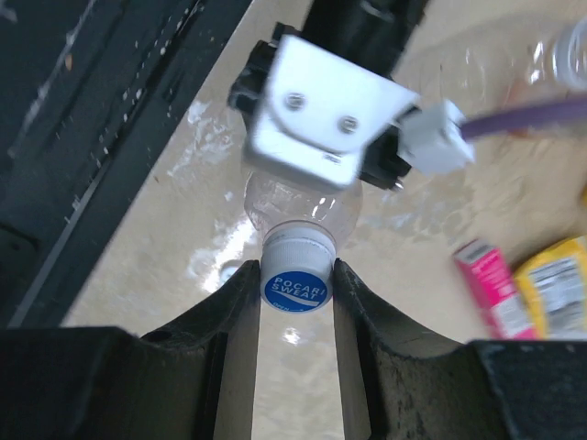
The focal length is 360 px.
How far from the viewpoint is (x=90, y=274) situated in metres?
0.342

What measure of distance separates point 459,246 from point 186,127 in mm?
319

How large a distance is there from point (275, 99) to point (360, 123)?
3.0 cm

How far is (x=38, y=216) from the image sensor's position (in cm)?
31.6

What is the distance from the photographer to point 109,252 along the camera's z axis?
1.117 ft

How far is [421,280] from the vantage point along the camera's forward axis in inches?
16.30

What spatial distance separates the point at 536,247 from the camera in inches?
17.06

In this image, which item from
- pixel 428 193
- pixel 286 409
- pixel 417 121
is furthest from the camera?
pixel 286 409

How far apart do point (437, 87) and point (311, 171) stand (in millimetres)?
297

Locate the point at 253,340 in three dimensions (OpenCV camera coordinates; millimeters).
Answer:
(-16, 38, 120)

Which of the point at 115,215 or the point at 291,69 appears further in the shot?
the point at 115,215

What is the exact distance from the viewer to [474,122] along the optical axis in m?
0.109

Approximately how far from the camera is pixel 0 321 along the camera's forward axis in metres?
0.332

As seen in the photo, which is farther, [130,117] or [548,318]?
[548,318]

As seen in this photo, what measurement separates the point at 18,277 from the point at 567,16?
1.937 ft

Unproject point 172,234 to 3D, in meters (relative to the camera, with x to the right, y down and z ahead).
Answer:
(-0.123, 0.008, 0.347)

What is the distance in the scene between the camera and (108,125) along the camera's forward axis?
0.310 m

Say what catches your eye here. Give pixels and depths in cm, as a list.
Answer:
- blue bottle cap (295, 278): 13.5 cm
